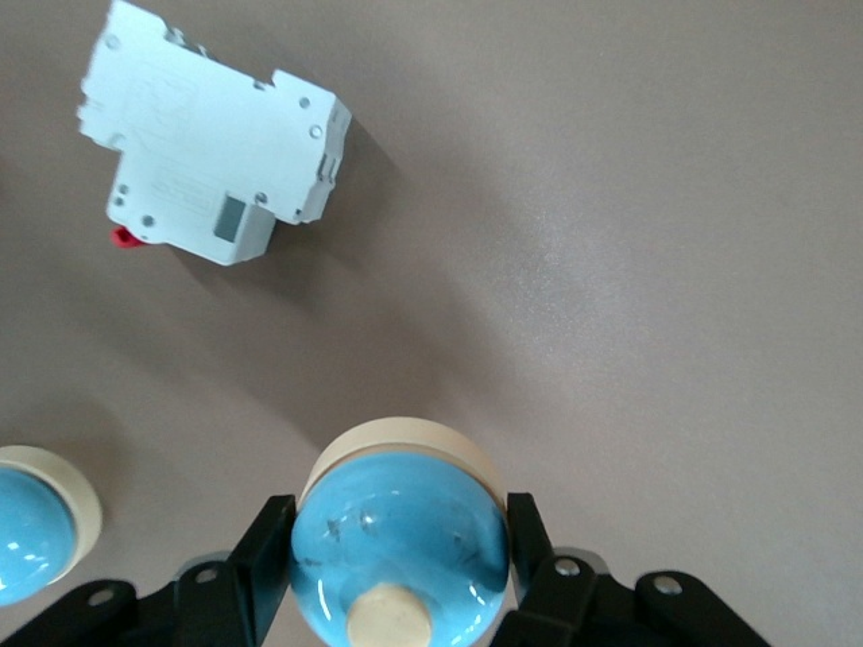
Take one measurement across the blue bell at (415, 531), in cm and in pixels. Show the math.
True size ~ 5.5 cm
Endpoints: (291, 531), (507, 531)
Apparent size = 507 - 291 = 216 px
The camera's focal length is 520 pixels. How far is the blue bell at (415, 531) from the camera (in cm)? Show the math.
Depth = focal length * true size / apparent size = 520 * 5.5 / 216 = 13.2 cm
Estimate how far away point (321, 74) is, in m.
0.20
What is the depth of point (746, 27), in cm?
19.3
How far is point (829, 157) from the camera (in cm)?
20.3
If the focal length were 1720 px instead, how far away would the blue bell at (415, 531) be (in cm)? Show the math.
Depth = focal length * true size / apparent size = 1720 * 5.5 / 216 = 43.8 cm
